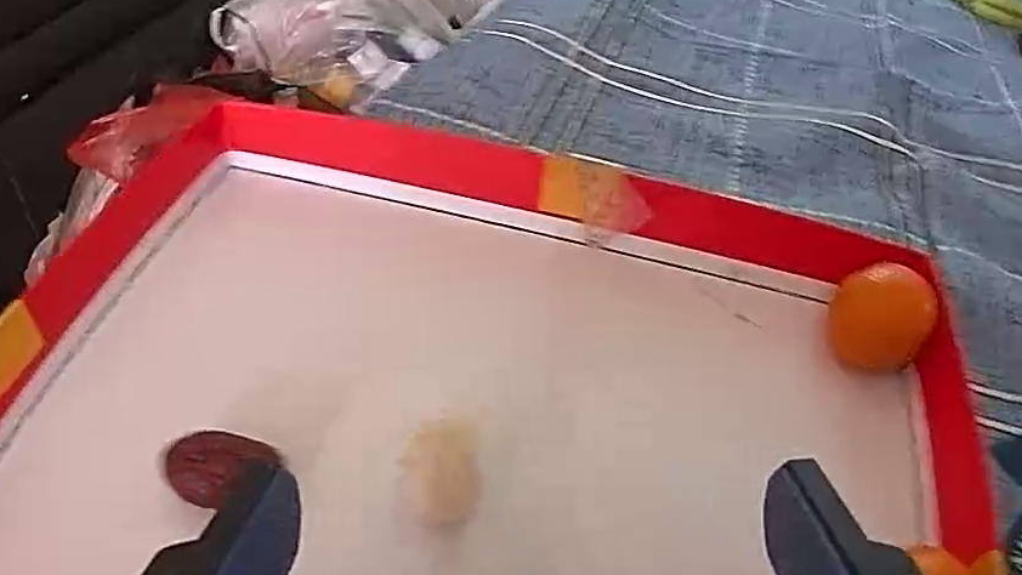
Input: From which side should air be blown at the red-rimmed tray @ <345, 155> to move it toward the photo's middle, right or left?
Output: Left.
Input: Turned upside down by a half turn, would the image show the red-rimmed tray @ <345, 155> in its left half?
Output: No.
